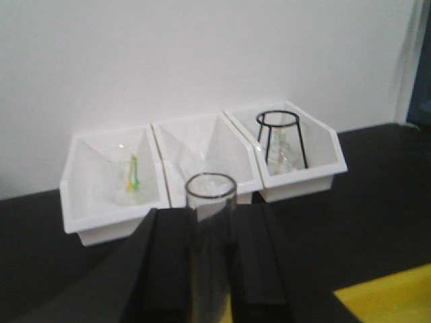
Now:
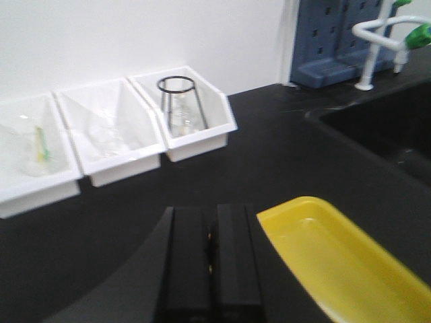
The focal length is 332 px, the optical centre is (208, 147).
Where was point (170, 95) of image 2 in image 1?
[269, 129]
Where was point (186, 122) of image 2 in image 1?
[284, 159]
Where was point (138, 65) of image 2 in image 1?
[235, 98]
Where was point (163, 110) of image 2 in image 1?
[261, 145]
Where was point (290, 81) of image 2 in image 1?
[408, 121]
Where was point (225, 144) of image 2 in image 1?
[330, 187]
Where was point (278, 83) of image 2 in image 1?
[393, 123]
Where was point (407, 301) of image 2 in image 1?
out of view
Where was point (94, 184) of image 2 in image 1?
hidden
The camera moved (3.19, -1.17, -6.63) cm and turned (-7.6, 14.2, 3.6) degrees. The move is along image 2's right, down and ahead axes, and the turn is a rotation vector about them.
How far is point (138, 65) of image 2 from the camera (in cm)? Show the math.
Same point in image 1: (235, 98)
Lens distortion: small
Corrected for the turn = (235, 98) rotated by (7.6, -14.2, -3.6) degrees = (147, 52)
Disparity in y = 52 - 65 = -13 px
Pixels from centre = 52 - 147 = -95 px
Depth = (focal length * move down - pixels from centre * move ahead) / disparity = (332 * (-1.17) - (-95) * (-6.63)) / (-13) = (-388.44 - 629.85) / (-13) = -1018.29 / (-13) = 78.3 cm
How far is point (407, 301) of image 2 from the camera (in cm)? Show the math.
Same point in image 1: out of view, so can't triangulate
Depth ~ 43.3 cm
